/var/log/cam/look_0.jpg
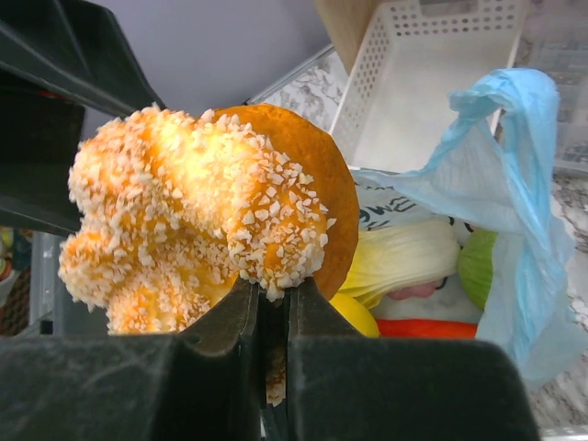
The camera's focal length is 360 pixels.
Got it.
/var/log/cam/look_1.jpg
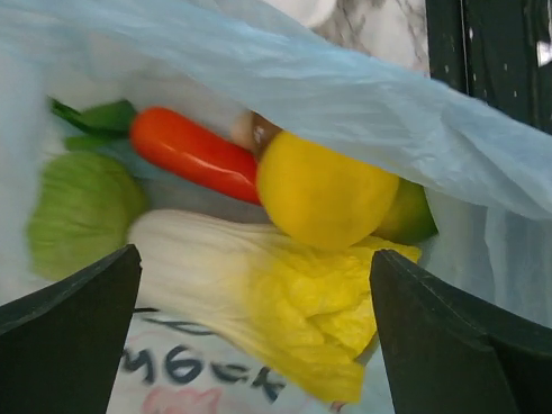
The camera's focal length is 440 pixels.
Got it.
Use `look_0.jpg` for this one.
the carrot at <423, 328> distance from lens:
432 mm
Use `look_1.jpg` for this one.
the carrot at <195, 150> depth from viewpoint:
308 mm
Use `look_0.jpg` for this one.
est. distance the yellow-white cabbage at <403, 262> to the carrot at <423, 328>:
88 mm
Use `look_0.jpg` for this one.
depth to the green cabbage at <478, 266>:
366 mm
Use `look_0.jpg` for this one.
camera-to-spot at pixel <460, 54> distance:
548 mm
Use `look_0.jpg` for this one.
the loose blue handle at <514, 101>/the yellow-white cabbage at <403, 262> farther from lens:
the yellow-white cabbage
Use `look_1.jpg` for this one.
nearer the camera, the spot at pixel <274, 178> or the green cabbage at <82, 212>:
the spot at pixel <274, 178>
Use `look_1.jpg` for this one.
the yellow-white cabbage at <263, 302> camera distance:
265 mm
